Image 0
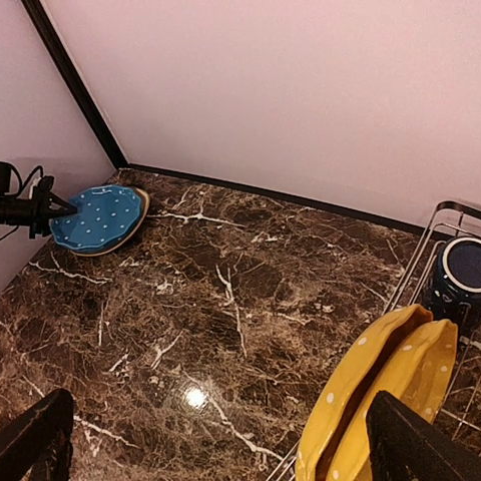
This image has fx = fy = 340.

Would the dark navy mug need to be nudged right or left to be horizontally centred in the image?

left

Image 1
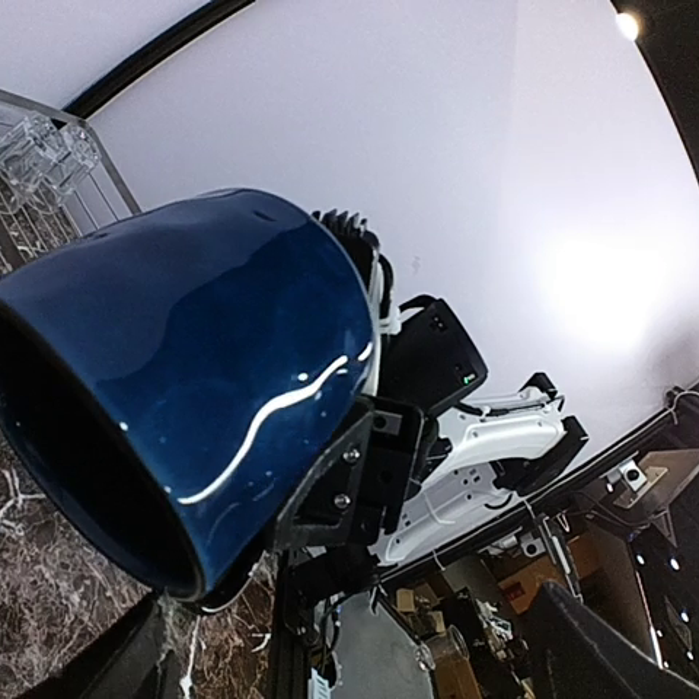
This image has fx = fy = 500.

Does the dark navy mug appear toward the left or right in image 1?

left

